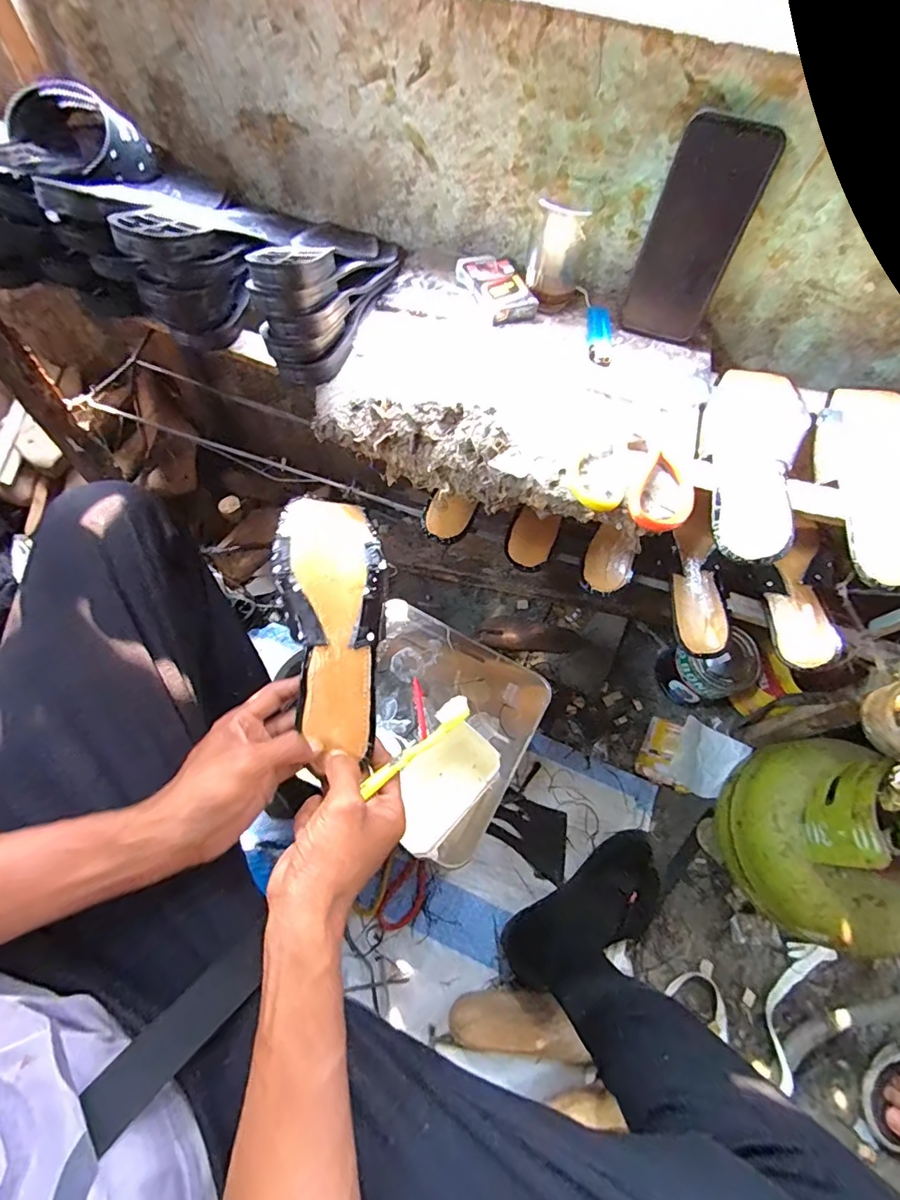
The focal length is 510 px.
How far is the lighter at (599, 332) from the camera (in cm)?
52.1
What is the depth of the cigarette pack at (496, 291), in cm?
53.9
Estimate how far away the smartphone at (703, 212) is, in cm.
47.2
